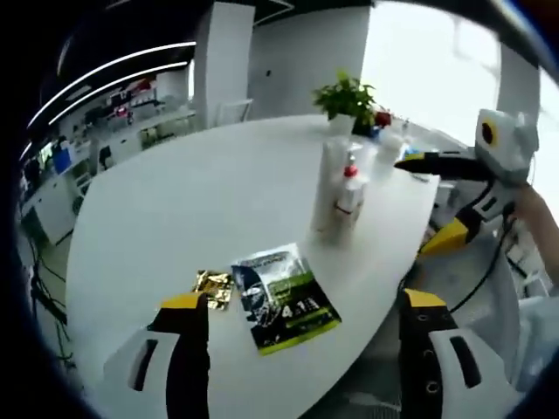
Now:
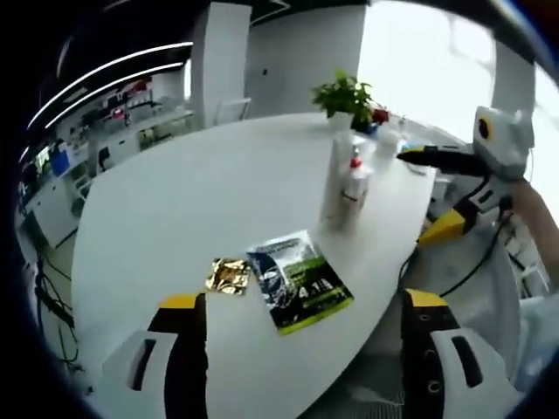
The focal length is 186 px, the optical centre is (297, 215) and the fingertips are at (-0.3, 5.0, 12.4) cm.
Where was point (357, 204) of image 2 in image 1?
[351, 217]
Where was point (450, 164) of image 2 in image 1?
[451, 170]
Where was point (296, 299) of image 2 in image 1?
[278, 318]
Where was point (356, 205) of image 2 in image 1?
[350, 218]
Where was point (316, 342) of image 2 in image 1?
[301, 362]
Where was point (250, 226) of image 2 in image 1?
[240, 235]
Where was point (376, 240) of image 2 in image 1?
[377, 248]
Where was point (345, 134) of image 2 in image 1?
[339, 140]
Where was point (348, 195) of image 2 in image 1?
[341, 207]
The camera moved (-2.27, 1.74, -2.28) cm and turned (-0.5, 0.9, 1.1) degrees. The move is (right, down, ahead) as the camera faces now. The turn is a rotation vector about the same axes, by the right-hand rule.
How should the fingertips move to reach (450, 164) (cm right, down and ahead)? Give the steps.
Same point in image 1: (451, 170)
Lens distortion: too large to triangulate
Depth ≈ 17.1 cm
Right of the camera ≈ 19.6 cm
Down from the camera ≈ -6.5 cm
Offset = (right, down, depth) - fingertips = (19.6, -6.5, 17.1) - (-0.3, 5.0, 12.4) = (19.9, -11.5, 4.7) cm
Would the fingertips close on that exact spot? no
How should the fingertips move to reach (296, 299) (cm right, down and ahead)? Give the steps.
Same point in image 1: (278, 318)
Lens distortion: noticeable, but triangulation still works here
Corrected for the turn = (278, 318) rotated by (0.5, -0.9, -1.1) degrees = (277, 316)
Parallax in x = 277 - 296 = -19 px
Pixels from centre = 277 - 297 = -20 px
Depth = (focal length * move right - pixels from centre * move ahead) / parallax = (186 * (-2.27) - (-20) * (-2.28)) / (-19) = (-422.22 - 45.6) / (-19) = -467.82 / (-19) = 24.6 cm
Right of the camera ≈ -0.2 cm
Down from the camera ≈ 12.0 cm
Offset = (right, down, depth) - fingertips = (-0.2, 12.0, 24.6) - (-0.3, 5.0, 12.4) = (0.1, 7.0, 12.2) cm
Would the fingertips close on that exact spot? no
